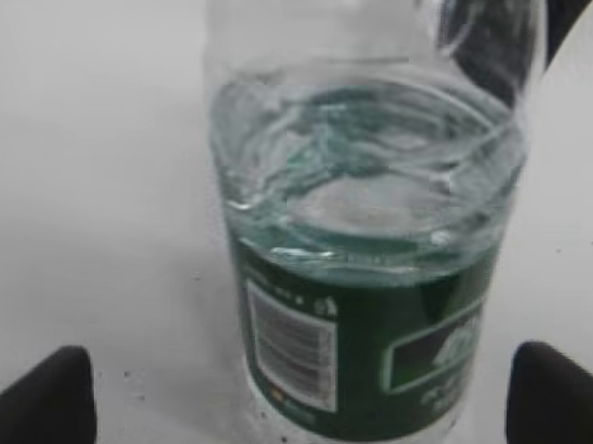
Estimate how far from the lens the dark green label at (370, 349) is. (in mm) Approximately 115 millimeters.
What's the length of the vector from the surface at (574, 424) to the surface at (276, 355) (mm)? Approximately 58 millimeters.
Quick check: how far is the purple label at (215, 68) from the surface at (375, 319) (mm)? Can't see any purple label.
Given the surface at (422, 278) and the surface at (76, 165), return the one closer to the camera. The surface at (422, 278).
